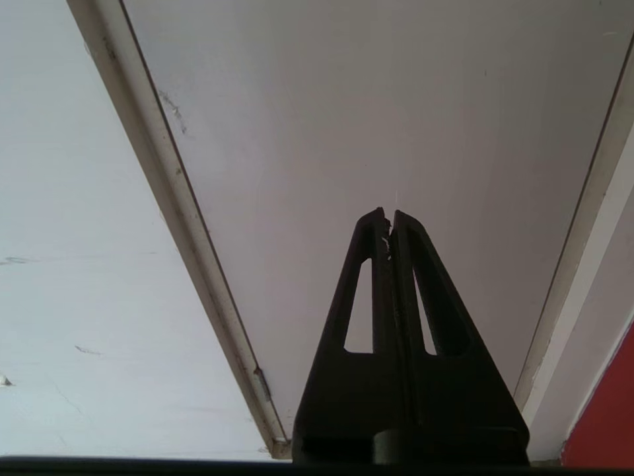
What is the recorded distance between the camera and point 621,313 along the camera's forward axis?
63.7 centimetres

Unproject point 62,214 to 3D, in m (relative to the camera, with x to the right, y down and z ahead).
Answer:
(-0.320, -0.030, 0.573)

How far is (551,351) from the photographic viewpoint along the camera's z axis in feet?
2.44

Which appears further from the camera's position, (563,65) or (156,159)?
(156,159)

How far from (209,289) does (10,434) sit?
0.67 meters

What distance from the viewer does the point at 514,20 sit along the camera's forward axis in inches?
16.45

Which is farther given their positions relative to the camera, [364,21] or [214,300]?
[214,300]

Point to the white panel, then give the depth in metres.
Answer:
(389,99), 0.477 metres

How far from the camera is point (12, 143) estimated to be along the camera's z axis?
1.675 ft

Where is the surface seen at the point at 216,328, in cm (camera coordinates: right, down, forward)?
(-16.0, 14.6, 72.1)

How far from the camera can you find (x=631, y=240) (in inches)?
21.46

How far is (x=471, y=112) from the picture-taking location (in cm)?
48.1

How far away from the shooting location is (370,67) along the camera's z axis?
45.7 cm

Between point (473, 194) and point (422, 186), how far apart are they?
71 mm

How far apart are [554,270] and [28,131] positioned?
28.35 inches

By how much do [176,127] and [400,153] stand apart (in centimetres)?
26.5

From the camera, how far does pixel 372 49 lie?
445mm
